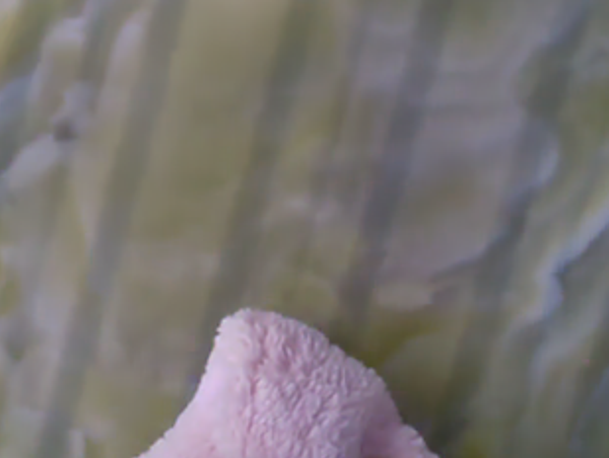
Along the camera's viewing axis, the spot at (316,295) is 27 cm out.
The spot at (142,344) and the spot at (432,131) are 11 cm apart.
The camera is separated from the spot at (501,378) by 27 cm.
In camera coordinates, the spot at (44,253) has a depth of 28 cm.
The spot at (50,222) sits 28 cm from the camera.
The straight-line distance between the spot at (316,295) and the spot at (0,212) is 10 cm.
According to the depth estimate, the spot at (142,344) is 28 cm from the camera.
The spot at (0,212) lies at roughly 28 cm from the camera.
